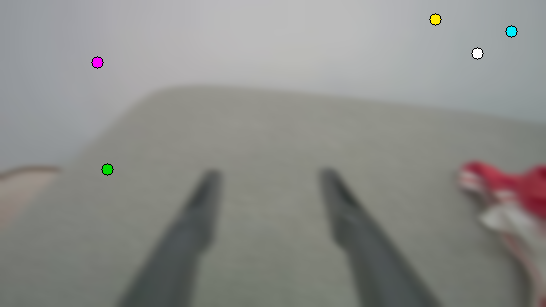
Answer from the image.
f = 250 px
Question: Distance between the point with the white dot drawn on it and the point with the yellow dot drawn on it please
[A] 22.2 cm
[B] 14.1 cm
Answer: B

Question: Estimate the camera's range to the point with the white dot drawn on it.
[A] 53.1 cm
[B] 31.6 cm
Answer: A

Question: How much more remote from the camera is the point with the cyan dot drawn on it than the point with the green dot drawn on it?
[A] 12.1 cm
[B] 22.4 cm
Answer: B

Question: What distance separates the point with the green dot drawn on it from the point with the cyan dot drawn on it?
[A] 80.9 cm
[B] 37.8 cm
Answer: A

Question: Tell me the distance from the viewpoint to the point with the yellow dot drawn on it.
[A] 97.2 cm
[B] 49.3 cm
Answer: B

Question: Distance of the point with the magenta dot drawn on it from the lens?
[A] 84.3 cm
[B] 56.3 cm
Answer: B

